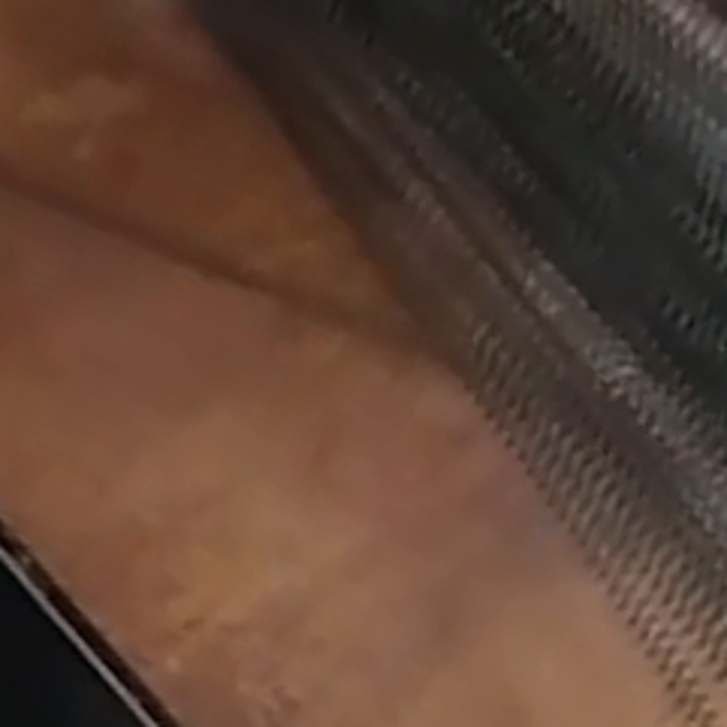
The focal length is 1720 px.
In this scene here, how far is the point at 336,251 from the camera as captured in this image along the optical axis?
1.528 ft

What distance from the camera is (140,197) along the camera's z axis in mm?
473

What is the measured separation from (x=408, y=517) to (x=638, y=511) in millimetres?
60

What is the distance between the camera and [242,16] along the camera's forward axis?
0.48 metres

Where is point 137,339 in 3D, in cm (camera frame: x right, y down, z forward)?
(-5.9, -0.6, 45.7)

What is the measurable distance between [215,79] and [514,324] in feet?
0.35

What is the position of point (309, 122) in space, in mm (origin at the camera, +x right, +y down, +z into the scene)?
(-15, -65, 477)

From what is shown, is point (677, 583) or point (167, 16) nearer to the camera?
point (677, 583)

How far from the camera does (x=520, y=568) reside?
44.1cm

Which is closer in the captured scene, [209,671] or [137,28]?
[209,671]

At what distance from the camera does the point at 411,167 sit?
1.543ft

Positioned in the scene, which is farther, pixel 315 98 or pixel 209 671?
pixel 315 98

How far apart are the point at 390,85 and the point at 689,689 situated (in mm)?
180

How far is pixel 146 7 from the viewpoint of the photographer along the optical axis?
0.48 metres

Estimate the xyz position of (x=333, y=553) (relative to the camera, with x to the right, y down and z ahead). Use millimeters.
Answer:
(-8, 49, 441)

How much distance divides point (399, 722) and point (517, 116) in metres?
0.17

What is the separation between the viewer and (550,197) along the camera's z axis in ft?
1.53

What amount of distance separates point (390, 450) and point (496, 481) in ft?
0.09

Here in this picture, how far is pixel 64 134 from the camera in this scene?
1.568ft

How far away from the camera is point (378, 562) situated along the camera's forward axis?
441 mm

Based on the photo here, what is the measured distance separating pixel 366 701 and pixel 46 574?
3.44 inches
